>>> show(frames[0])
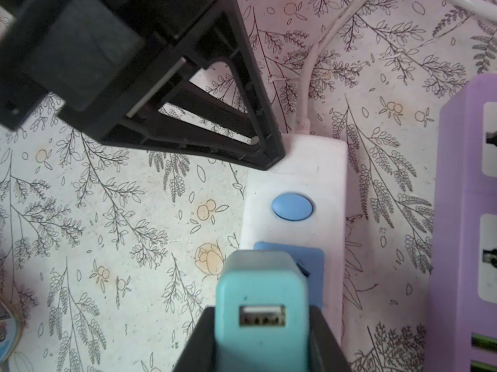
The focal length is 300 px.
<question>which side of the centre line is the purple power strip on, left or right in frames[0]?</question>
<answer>Right</answer>
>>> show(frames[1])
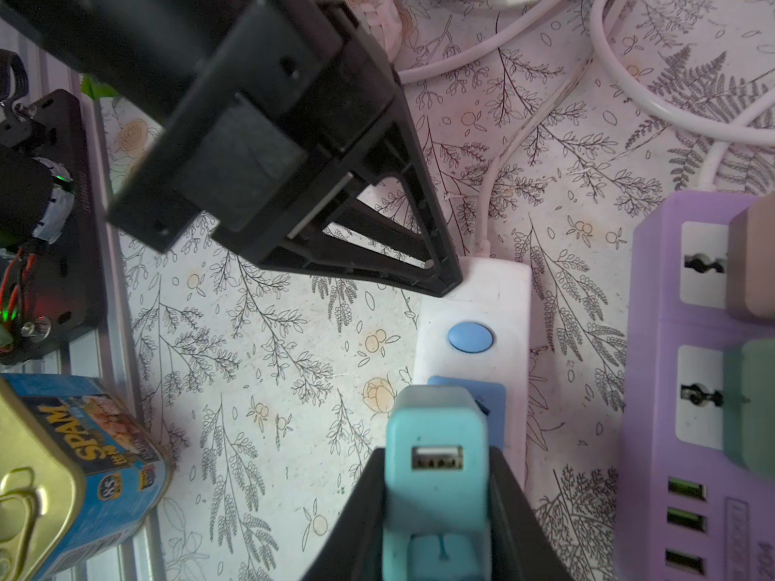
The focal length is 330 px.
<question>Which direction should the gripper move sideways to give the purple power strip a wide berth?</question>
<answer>Left</answer>
